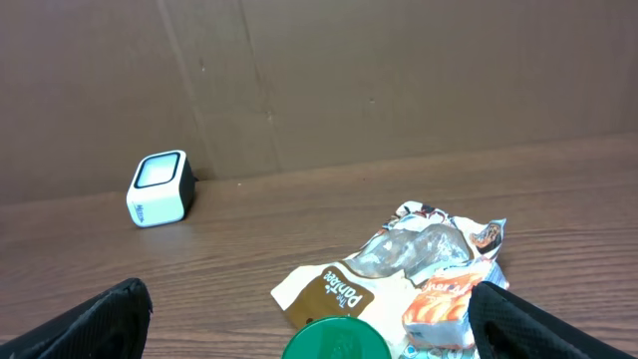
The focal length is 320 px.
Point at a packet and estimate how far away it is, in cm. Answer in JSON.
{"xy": [364, 287], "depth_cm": 29.3}
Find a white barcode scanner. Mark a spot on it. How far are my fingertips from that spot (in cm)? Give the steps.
Where the fingertips would meet: at (315, 297), depth: about 9.5 cm
White barcode scanner: at (160, 193), depth: about 52.4 cm
Forward = object depth - fingertip depth = 52.4 - 9.5 = 42.9 cm
Right of the fingertips: about -25.2 cm
Down from the fingertips: about -0.9 cm
Straight-line distance = sqrt(forward^2 + right^2 + down^2) = sqrt(42.9^2 + (-25.2)^2 + (-0.9)^2) = 49.8 cm
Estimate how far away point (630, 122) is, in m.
0.540
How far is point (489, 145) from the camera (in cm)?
58.6
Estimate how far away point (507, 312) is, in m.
0.076
